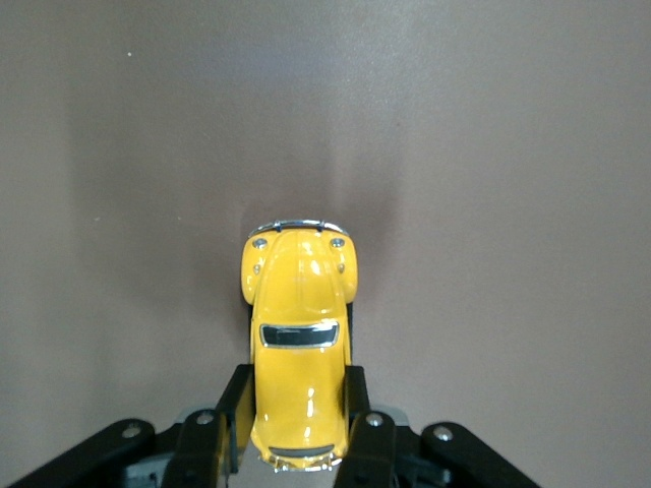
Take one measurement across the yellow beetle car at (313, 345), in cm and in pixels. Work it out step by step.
Physical size ≈ 3.9 cm
Edges: (250, 345), (350, 345)
Apparent size = 350 - 250 = 100 px
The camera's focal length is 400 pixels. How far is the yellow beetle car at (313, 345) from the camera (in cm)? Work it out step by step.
Depth = focal length × physical size / apparent size = 400 × 3.9 / 100 = 15.6 cm
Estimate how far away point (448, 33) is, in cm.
16.6
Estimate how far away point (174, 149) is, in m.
0.165
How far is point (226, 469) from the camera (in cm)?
11.1
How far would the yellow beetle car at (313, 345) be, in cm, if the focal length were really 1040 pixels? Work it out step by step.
Depth = focal length × physical size / apparent size = 1040 × 3.9 / 100 = 40.6 cm
